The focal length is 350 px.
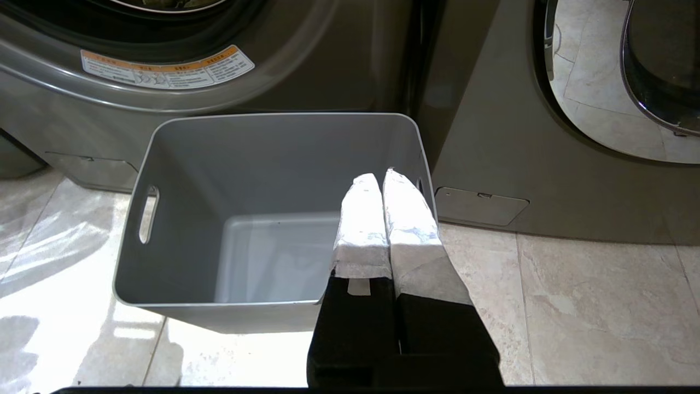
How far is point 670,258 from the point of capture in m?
0.727

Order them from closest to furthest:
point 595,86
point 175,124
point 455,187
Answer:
point 595,86
point 175,124
point 455,187

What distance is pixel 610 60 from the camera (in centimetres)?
35.6

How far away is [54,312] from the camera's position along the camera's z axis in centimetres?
64.7

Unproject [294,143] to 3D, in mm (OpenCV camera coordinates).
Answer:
(-88, -82, 551)

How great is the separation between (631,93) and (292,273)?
0.584 metres

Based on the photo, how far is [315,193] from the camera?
67.5cm

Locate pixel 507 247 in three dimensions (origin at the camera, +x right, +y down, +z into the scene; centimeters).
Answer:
(32.3, 10.5, 72.7)

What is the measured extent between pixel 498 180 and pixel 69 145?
0.735 metres

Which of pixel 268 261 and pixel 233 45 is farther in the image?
pixel 268 261

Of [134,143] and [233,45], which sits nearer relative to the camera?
[233,45]

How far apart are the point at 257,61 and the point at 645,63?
45.0 centimetres

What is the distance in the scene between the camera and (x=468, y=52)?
0.399 metres

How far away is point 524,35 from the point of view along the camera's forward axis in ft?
1.190

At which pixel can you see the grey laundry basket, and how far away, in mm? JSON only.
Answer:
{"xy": [180, 163], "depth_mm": 545}

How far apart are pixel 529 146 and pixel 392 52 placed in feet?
0.776

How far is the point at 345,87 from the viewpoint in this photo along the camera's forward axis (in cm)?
47.4

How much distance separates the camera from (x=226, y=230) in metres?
0.714
